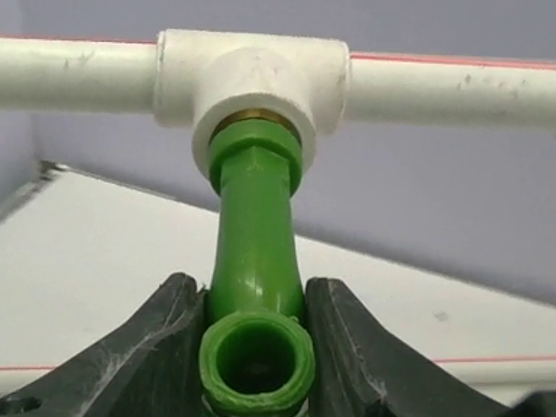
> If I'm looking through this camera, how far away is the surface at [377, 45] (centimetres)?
The depth is 62.8 centimetres.
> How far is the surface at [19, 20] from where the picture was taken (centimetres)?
Depth: 77.9 centimetres.
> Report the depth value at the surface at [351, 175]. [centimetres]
73.0 centimetres or so.
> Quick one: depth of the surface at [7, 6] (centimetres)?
Approximately 75.5 centimetres.
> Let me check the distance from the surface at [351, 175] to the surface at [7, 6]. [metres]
About 0.464 metres apart.
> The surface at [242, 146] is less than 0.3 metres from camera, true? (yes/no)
Yes
